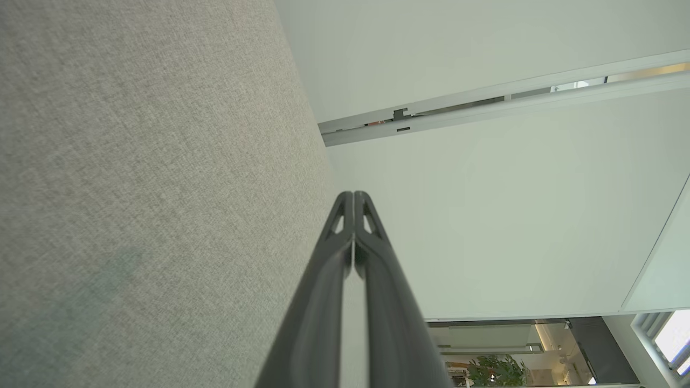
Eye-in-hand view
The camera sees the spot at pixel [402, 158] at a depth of 74.1 cm.
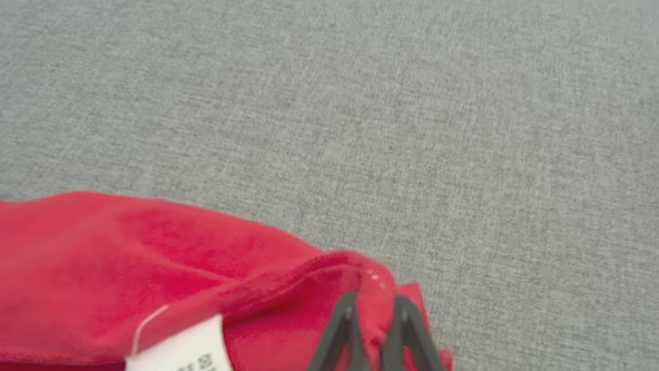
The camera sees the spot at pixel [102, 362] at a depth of 13.8 cm.
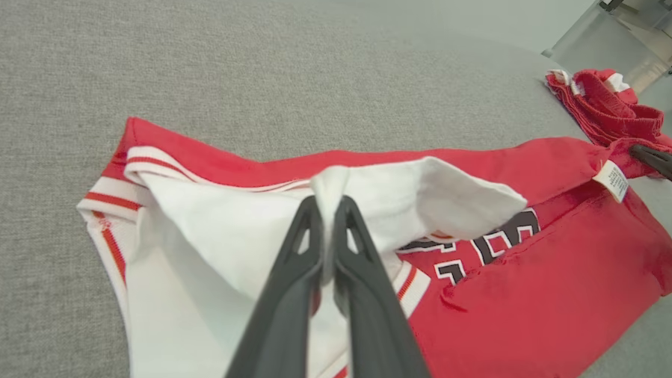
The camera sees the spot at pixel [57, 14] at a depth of 21.6 cm.
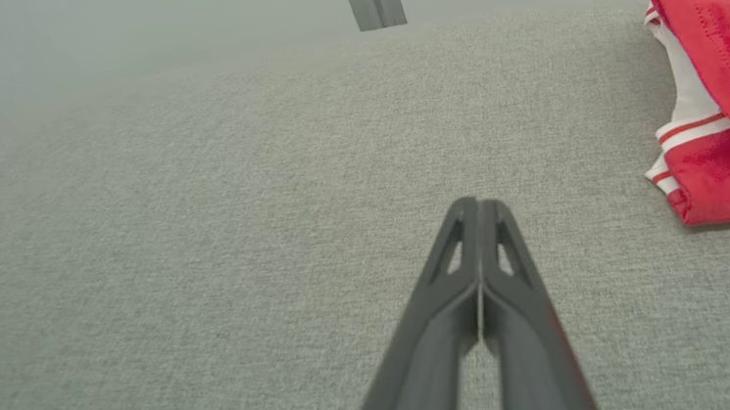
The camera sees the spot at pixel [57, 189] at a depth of 36.5 cm.
